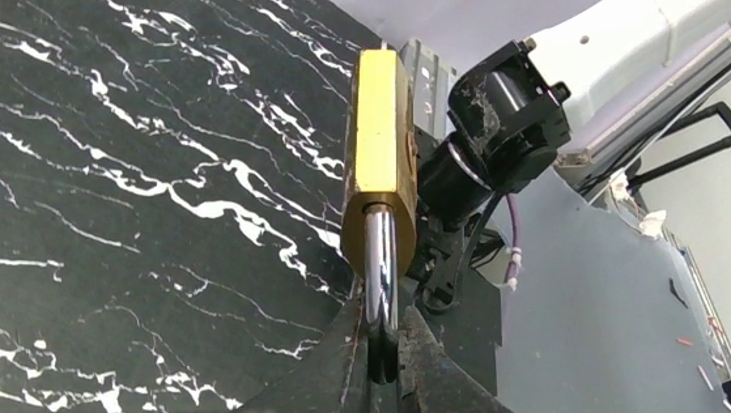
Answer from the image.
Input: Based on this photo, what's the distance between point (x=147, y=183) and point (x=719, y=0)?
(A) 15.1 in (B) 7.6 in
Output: A
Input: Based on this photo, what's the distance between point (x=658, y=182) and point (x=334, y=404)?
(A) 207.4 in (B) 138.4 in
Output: B
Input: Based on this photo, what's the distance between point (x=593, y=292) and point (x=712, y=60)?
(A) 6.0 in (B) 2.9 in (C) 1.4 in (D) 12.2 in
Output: D
